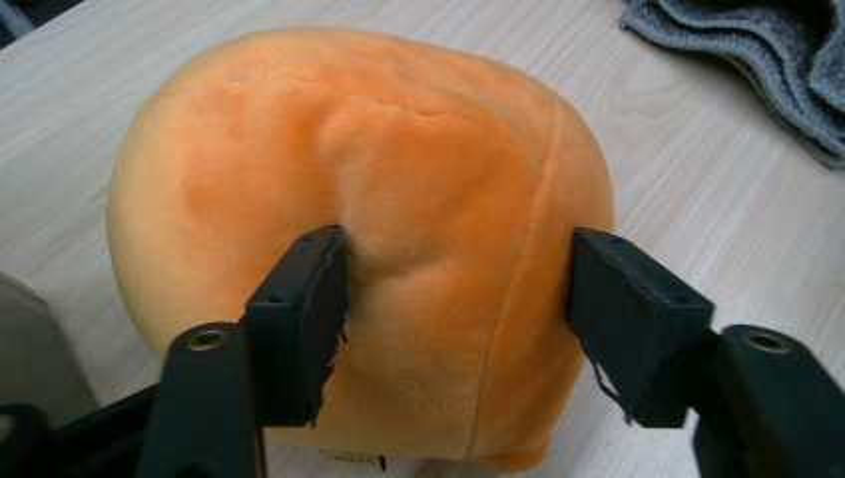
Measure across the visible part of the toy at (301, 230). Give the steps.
True size ~ 10.7 cm
Edge pixels: (109, 188), (565, 288)
Apparent size = sqrt((565 - 109)**2 + (288 - 188)**2) = 467 px
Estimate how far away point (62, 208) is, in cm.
21.1
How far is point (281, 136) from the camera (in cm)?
8.9
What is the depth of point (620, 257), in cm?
8.0
